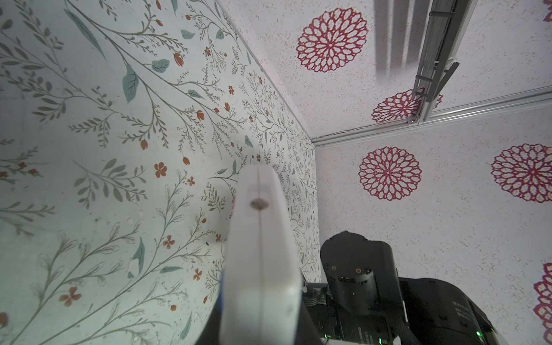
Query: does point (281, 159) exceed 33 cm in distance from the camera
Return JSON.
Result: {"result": true}
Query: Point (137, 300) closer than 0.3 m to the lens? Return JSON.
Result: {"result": true}
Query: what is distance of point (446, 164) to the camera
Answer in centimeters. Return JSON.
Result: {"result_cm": 69.0}
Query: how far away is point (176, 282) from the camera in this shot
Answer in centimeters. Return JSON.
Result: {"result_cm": 22.8}
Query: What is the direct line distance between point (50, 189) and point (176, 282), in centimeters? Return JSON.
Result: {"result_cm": 14.9}
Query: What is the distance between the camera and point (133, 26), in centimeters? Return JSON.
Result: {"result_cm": 22.1}
